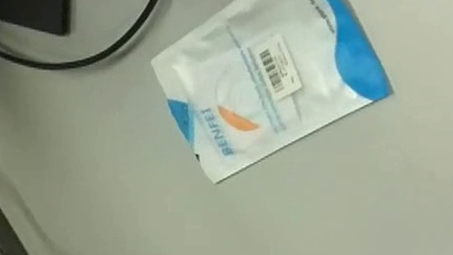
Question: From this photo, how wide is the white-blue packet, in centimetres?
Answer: about 13.5 cm

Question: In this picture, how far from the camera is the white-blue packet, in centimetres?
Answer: about 68.2 cm

